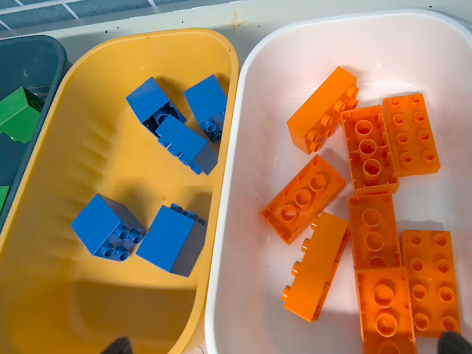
- Viewed in portrait after an anticlockwise quarter-turn, does the yellow container at pixel x=63, y=300 lie toward the top or bottom?
- bottom
- From the camera's perspective, if the gripper moves sideways to knock the green lego at pixel x=17, y=110 aside, is the gripper side closest to the green lego at pixel x=17, y=110 its left or right?
- left
- Hit the green lego at pixel x=17, y=110 sideways toward the nearest side edge of the frame. Which way is that, left or right?
- left
- Nudging the yellow container at pixel x=63, y=300 so it sits nearer the image's vertical centre line means moving it which way, right or left?
- right
